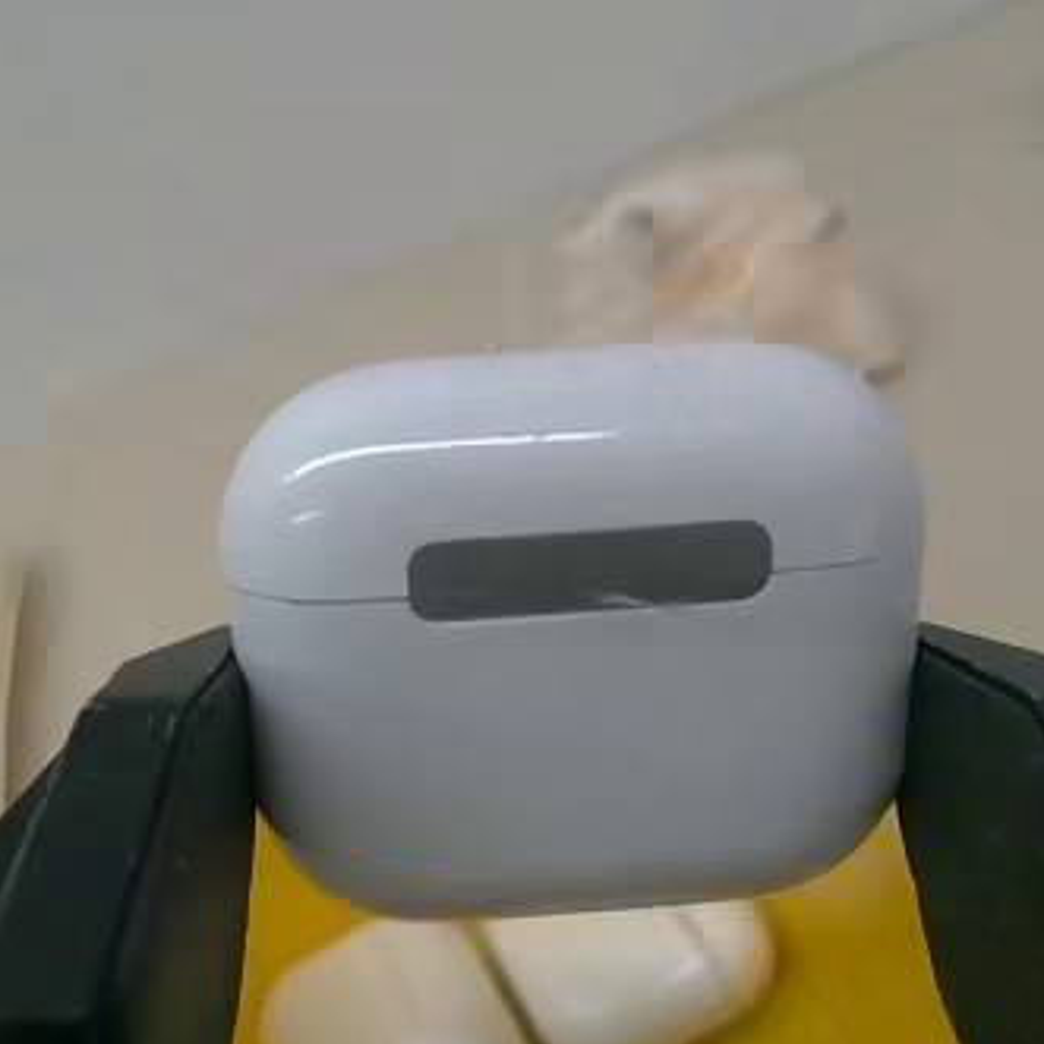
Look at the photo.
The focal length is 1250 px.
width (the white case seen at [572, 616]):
4.7 cm
